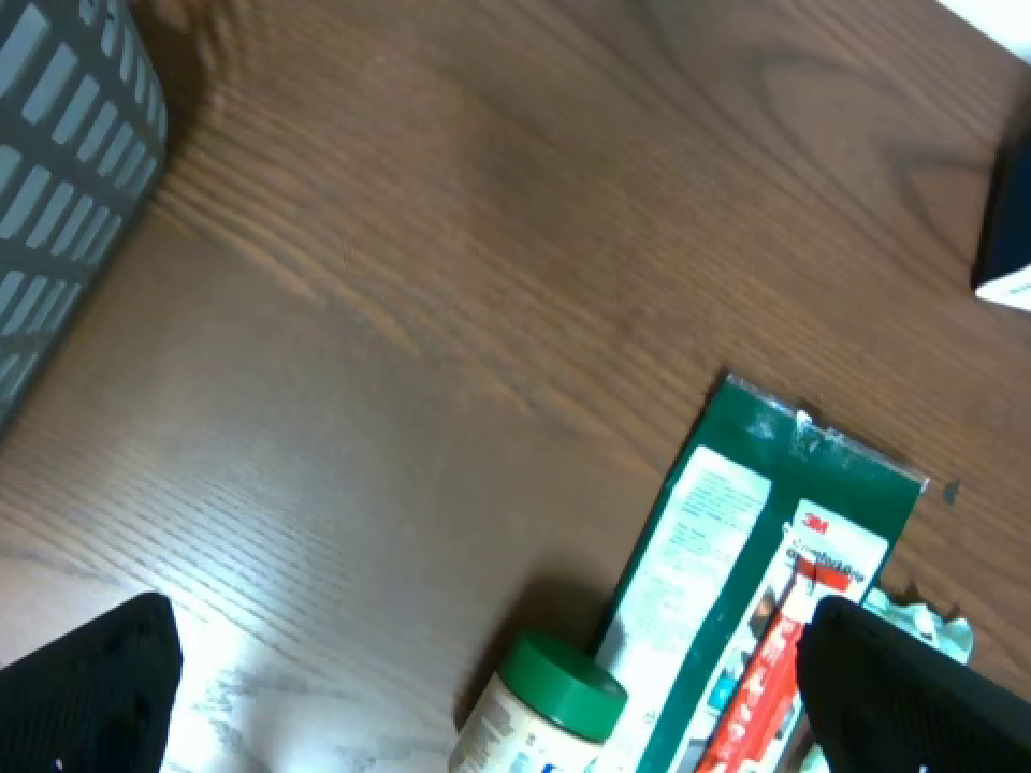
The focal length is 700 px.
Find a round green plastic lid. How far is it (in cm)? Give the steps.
Pixel: (553, 677)
Edge pixels: (510, 655), (618, 717)
Apparent size = sqrt((618 - 510)**2 + (717 - 655)**2) = 125 px
Real size ~ 6.1 cm
Distance from the camera = focal length * real size / apparent size = 700 * 6.1 / 125 = 34.2 cm
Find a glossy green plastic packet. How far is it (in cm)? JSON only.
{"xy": [782, 492], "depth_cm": 40.5}
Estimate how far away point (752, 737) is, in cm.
39.7
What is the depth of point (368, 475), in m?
0.388
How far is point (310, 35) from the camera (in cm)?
38.3
